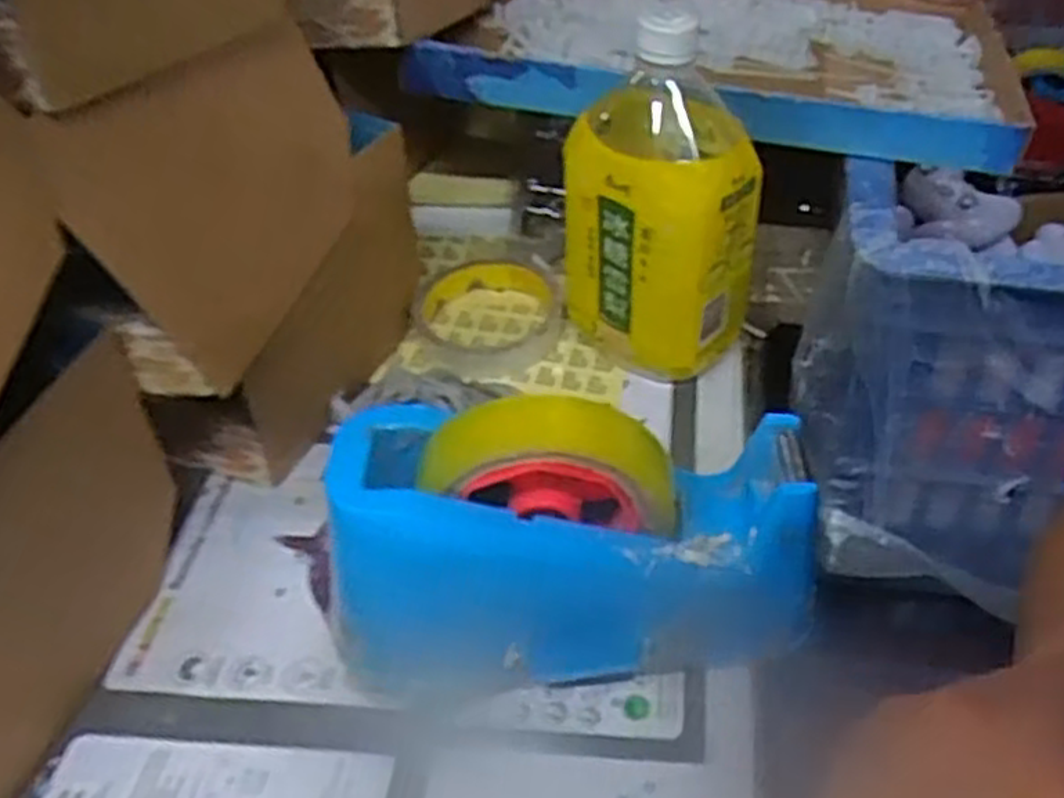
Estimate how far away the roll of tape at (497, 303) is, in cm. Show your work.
Opposite edges: (415, 312), (560, 311)
True span: about 8.6 cm
Span in pixels = sqrt((560 - 415)^2 + (312 - 311)^2) = 145 px
Focal length: about 960 px
Distance from the camera = focal length * true span / span in pixels = 960 * 8.6 / 145 = 56.9 cm
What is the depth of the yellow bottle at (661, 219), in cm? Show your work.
Opposite edges: (661, 12), (661, 379)
True span: about 20.0 cm
Span in pixels = 379 - 12 = 367 px
Distance from the camera = focal length * true span / span in pixels = 960 * 20.0 / 367 = 52.3 cm
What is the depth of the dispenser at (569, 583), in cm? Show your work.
Opposite edges: (328, 552), (816, 552)
True span: about 20.1 cm
Span in pixels = 816 - 328 = 488 px
Distance from the camera = focal length * true span / span in pixels = 960 * 20.1 / 488 = 39.5 cm
